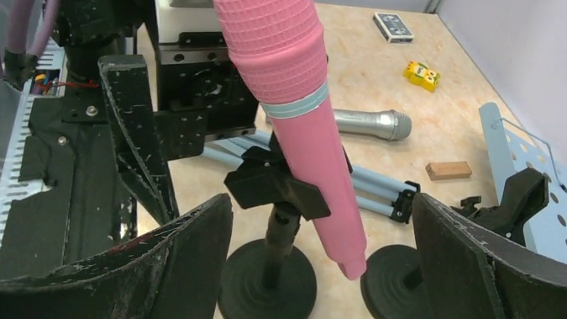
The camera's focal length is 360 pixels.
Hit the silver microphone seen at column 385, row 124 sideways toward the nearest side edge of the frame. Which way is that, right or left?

right

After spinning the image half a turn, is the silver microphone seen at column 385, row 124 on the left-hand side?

yes

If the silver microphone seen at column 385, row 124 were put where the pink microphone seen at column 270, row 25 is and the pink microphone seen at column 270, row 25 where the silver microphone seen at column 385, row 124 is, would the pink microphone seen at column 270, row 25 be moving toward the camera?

no

